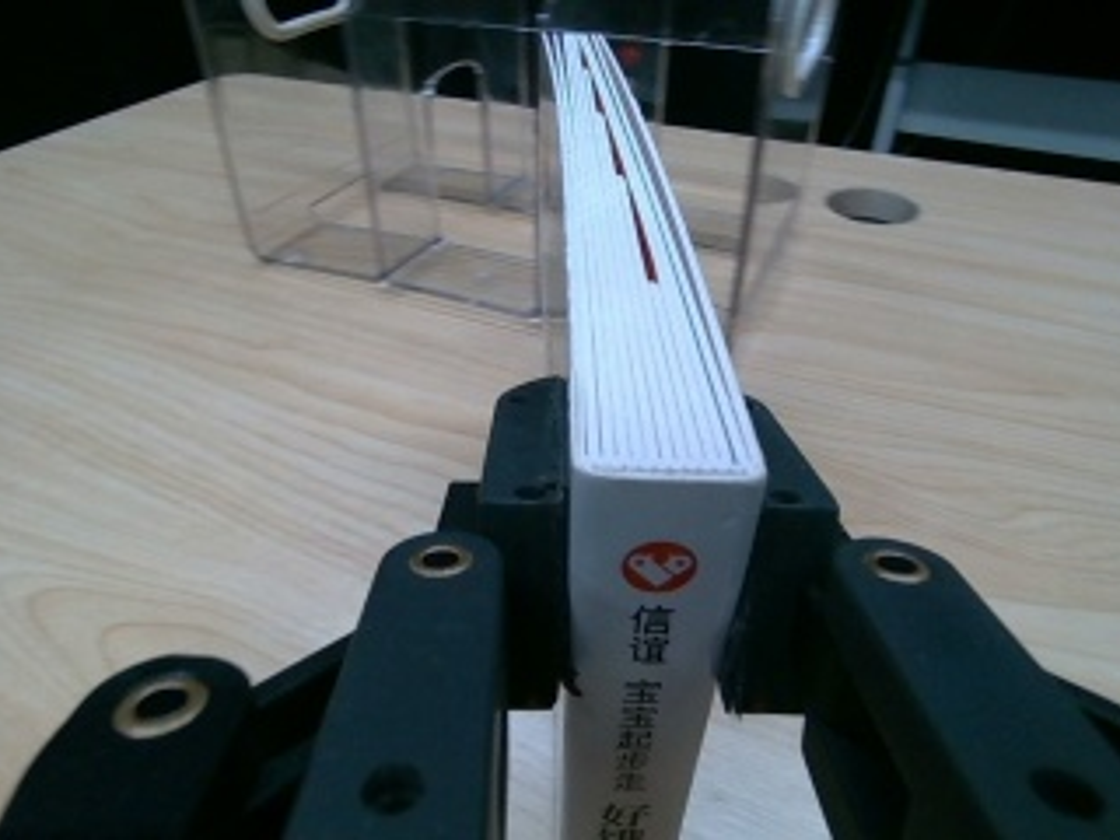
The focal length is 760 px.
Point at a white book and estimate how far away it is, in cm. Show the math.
Position in the image: (663, 446)
Endpoints: (570, 438), (752, 434)
Apparent size = sqrt((752 - 570)^2 + (438 - 434)^2) = 182 px
Physical size: about 1.7 cm
Depth = focal length * physical size / apparent size = 760 * 1.7 / 182 = 7.1 cm
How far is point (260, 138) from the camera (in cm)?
35.6
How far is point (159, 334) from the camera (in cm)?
32.8
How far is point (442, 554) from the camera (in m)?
0.074
